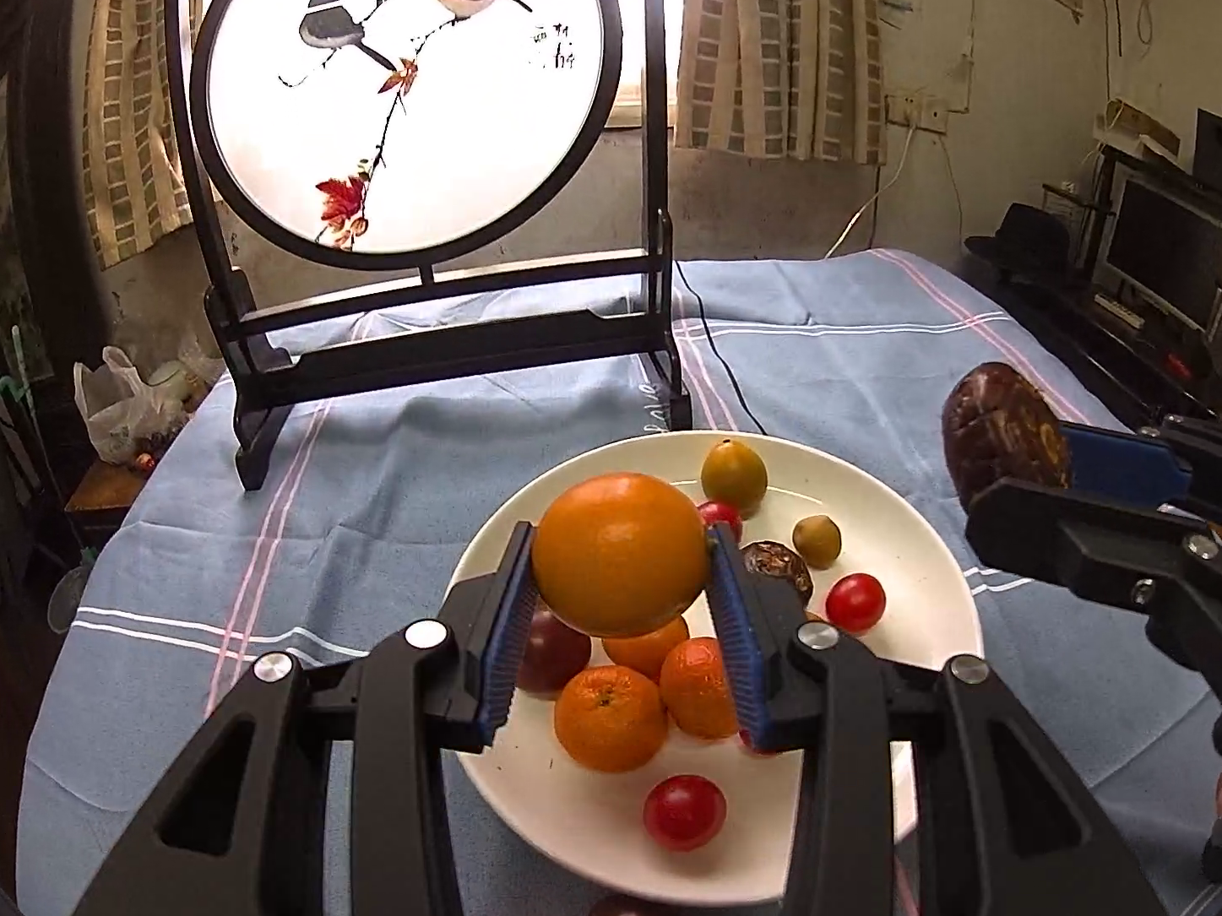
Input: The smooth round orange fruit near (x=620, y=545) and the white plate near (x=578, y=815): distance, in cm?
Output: 14.7
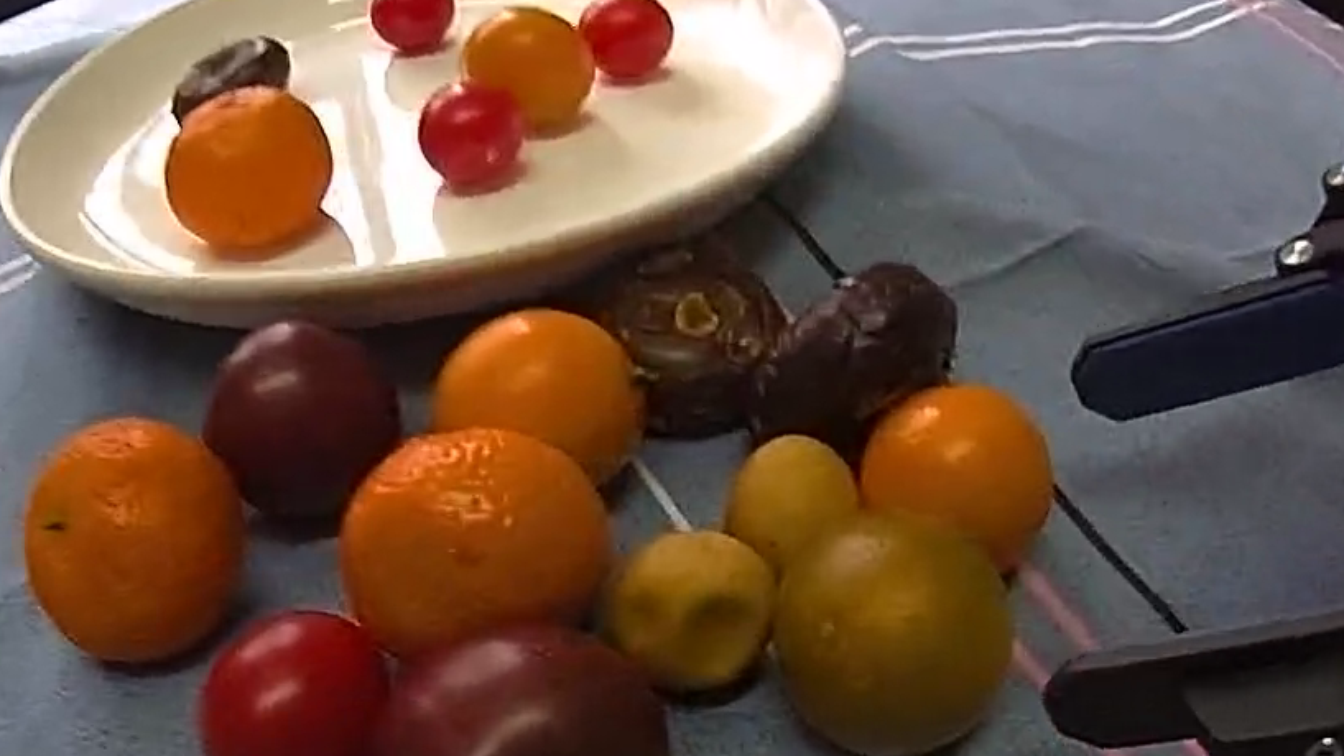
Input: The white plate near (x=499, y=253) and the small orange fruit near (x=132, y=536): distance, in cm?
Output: 9.0
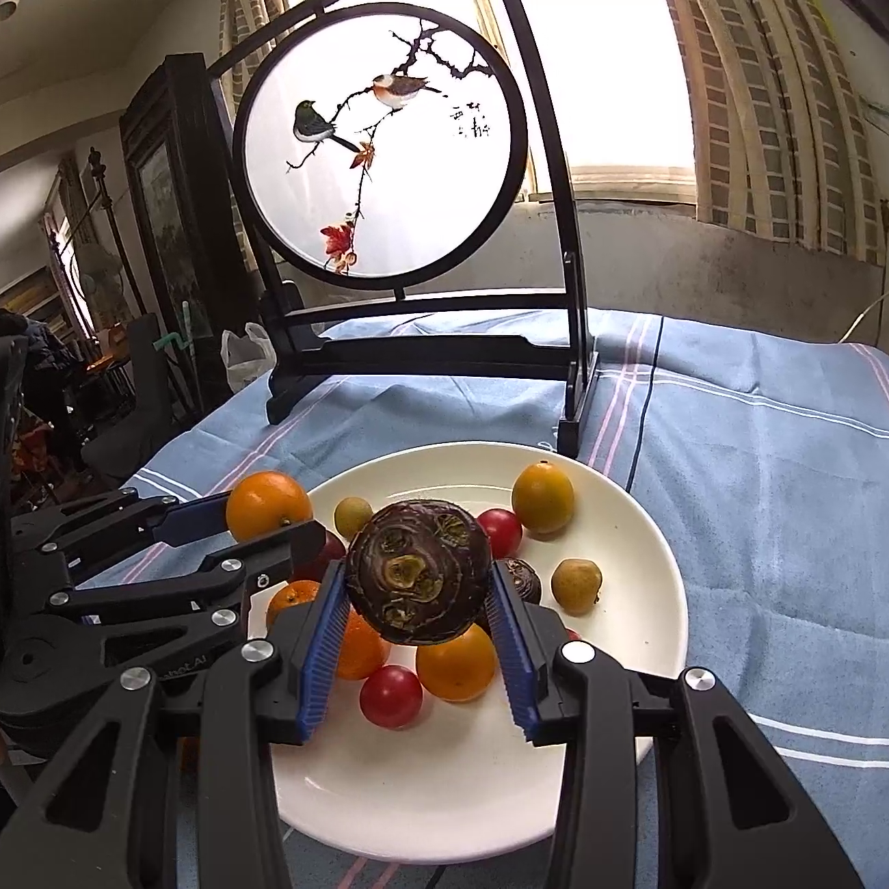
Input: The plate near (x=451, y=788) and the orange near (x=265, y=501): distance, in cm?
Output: 14.9
